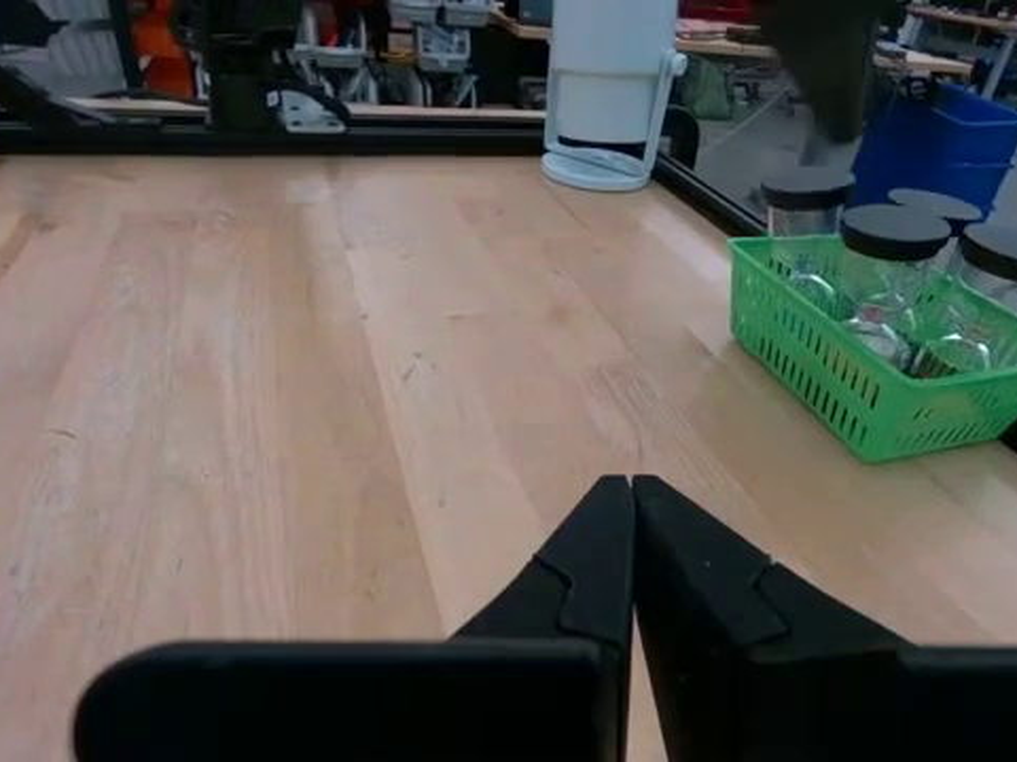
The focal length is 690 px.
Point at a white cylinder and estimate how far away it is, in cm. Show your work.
Pixel: (611, 32)
Edges: (549, 70), (659, 70)
Size in pixels = 659 - 549 = 110 px
Physical size ≈ 9.5 cm
Depth = focal length * physical size / size in pixels = 690 * 9.5 / 110 = 59.6 cm
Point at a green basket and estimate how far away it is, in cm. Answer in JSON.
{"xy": [899, 415], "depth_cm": 30.3}
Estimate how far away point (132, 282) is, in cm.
39.5
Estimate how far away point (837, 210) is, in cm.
34.7
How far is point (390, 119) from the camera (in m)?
0.663
